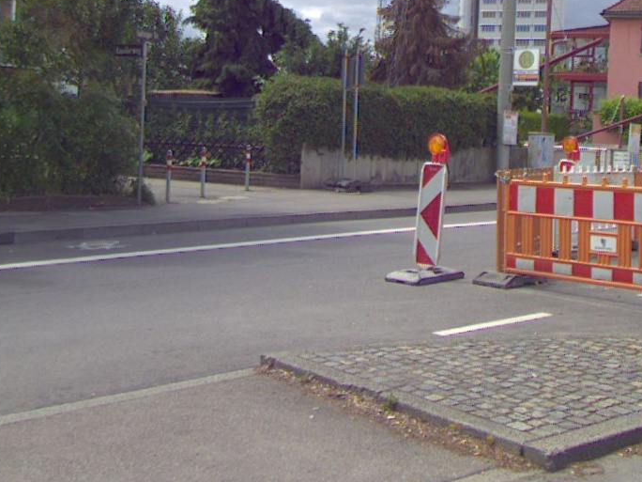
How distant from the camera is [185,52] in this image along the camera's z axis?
26.4 meters

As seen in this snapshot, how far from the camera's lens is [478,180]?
22.5 metres

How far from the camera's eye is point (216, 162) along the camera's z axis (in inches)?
855

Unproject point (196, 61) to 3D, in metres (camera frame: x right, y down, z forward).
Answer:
(-3.55, -4.88, 25.76)

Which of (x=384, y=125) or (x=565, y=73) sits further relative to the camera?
(x=565, y=73)

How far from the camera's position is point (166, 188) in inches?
723

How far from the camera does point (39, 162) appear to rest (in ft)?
48.8

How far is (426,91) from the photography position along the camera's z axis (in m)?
22.3

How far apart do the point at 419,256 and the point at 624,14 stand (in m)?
41.6

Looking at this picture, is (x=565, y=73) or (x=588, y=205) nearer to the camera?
(x=588, y=205)

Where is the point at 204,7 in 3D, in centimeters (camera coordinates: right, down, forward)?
(-324, -617, 2497)

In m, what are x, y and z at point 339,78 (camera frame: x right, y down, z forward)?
(0.41, -3.46, 20.31)

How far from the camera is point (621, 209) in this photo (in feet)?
28.3

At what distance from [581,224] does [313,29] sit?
14183 millimetres

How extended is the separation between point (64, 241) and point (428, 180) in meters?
4.61

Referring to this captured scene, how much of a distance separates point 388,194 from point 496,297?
32.3ft

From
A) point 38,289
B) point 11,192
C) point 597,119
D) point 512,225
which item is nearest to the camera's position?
point 38,289

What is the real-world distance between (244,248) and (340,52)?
9957 mm

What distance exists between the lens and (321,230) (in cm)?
1309

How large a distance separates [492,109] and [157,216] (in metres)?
12.9

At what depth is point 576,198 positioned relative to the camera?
29.2 feet

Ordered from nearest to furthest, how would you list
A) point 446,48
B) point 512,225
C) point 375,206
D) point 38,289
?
point 38,289 → point 512,225 → point 375,206 → point 446,48

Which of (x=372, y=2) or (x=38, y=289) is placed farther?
(x=372, y=2)
